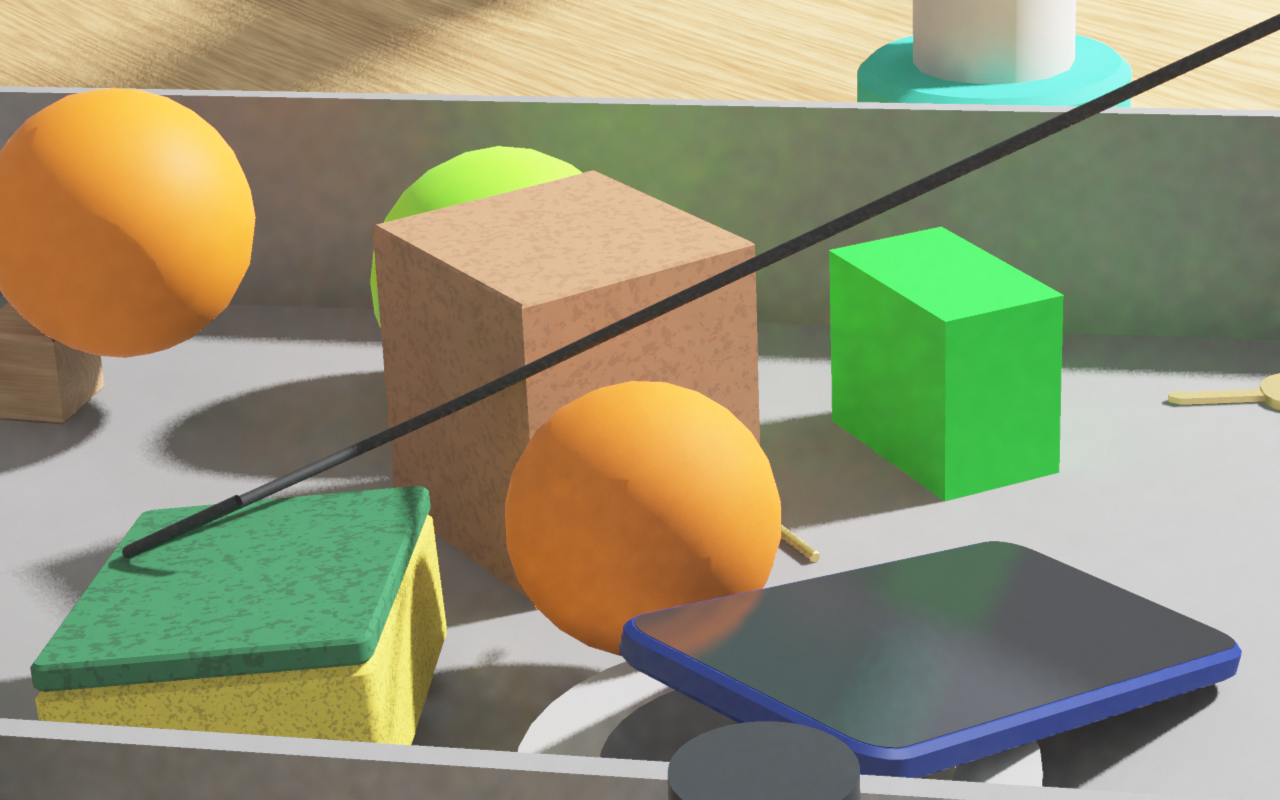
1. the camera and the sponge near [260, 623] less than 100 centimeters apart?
yep
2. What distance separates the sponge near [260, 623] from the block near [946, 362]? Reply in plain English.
About 23.1 centimeters.
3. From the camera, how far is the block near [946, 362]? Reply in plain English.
I'd say 74.1 centimeters.
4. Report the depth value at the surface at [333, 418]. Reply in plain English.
Around 82.6 centimeters.
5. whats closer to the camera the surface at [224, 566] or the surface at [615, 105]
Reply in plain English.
It's the surface at [224, 566].
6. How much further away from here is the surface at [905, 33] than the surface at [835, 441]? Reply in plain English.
The gap is 39.4 centimeters.
